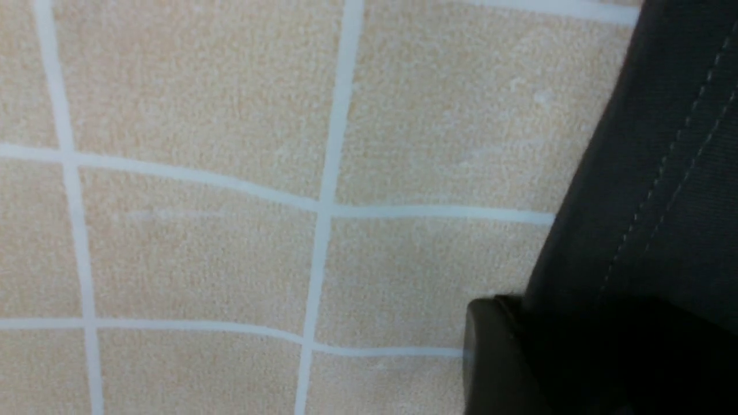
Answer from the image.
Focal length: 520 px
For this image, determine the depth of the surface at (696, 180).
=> The camera is 8.7 centimeters from the surface at (696, 180).
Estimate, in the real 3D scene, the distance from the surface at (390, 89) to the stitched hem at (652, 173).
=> I'd say 4.6 centimeters.
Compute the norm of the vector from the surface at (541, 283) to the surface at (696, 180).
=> Estimated: 3.1 centimeters.
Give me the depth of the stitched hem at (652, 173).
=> Roughly 8.7 centimeters from the viewpoint.
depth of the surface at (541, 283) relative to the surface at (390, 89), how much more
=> Around 2.1 centimeters deeper.
